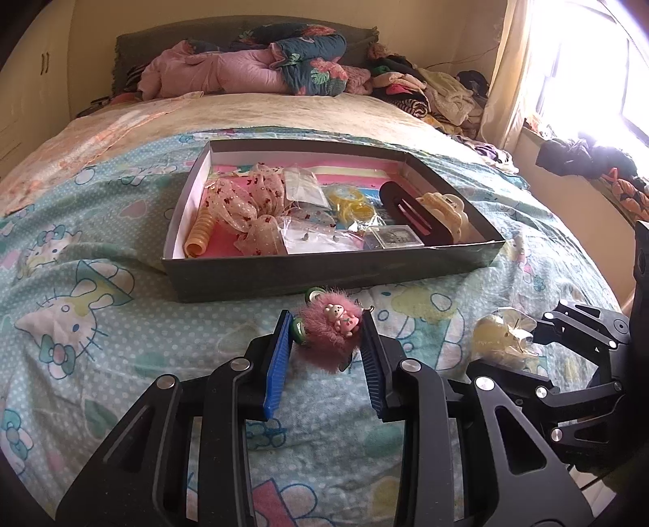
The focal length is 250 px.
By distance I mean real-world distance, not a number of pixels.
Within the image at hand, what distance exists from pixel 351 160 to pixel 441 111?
1619 mm

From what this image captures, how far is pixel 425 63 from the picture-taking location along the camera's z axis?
1708 millimetres

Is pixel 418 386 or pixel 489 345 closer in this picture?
pixel 418 386

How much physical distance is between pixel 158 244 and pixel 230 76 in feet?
3.623

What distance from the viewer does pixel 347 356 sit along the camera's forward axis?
0.355 feet

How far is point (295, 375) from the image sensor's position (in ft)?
0.419

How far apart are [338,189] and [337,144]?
114 mm

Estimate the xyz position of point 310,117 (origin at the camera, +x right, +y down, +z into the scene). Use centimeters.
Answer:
(-3.7, -37.1, 58.5)

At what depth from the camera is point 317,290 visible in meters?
0.133

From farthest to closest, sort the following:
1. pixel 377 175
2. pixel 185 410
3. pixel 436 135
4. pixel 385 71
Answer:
pixel 385 71
pixel 436 135
pixel 377 175
pixel 185 410

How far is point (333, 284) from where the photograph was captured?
17.1 centimetres

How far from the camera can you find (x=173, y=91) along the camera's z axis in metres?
0.889

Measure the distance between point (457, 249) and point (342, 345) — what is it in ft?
0.448

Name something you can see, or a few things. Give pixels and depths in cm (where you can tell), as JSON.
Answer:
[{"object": "headboard", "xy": [182, 32]}, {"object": "dotted bow", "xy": [247, 207], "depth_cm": 18.3}, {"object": "orange spiral tie", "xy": [198, 235]}, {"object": "pink fluffy hair clip", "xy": [330, 333], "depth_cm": 10.7}, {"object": "dark long clip", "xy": [409, 215], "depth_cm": 25.2}]

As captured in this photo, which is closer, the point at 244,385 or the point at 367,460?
the point at 244,385

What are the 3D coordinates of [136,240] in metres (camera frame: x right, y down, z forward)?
(-0.171, -0.016, 0.180)

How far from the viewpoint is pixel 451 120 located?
143.1 cm

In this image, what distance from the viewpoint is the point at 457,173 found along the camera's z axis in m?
0.444
